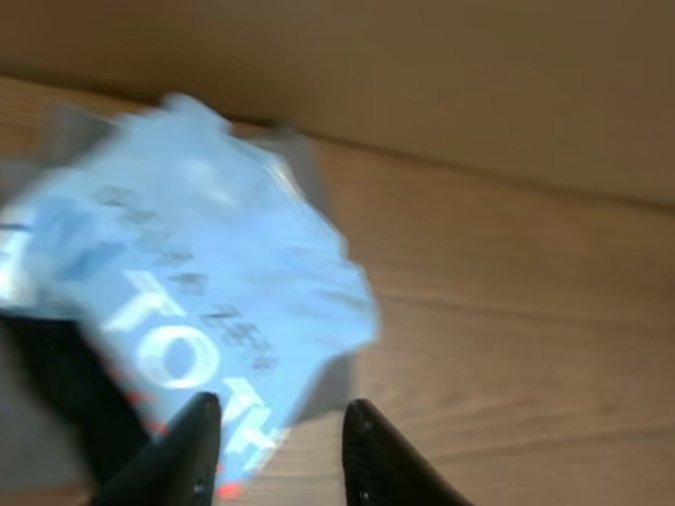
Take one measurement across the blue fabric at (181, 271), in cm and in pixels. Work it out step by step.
Actual size ≈ 21.7 cm
Endpoints: (49, 176), (320, 372)
Apparent size = √((320 − 49)² + (372 − 176)²) = 334 px
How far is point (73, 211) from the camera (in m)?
0.25
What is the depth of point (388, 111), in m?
0.44
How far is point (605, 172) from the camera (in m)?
0.51
